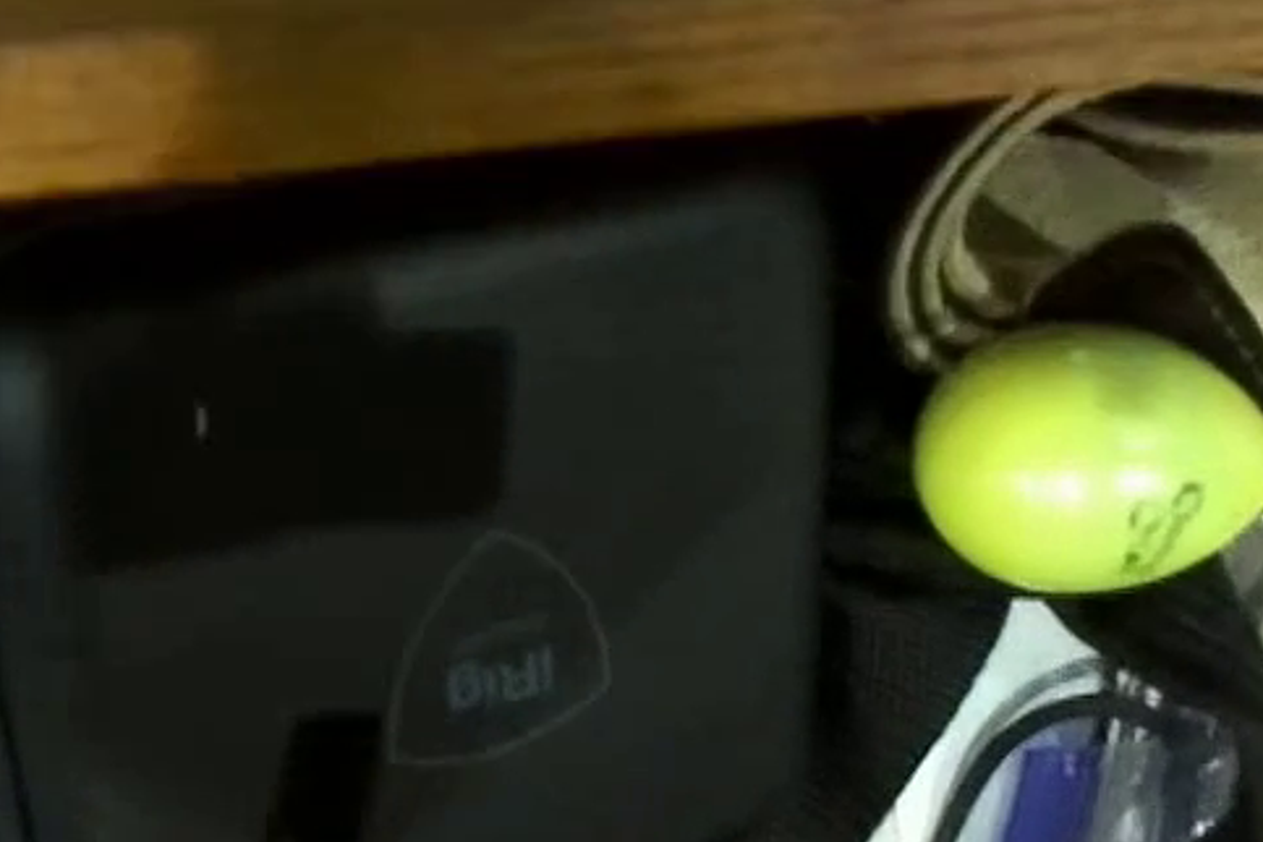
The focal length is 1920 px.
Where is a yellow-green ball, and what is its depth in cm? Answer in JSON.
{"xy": [1091, 445], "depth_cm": 25.1}
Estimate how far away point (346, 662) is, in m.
0.23
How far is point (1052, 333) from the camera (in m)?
0.26
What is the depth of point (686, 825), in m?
0.28
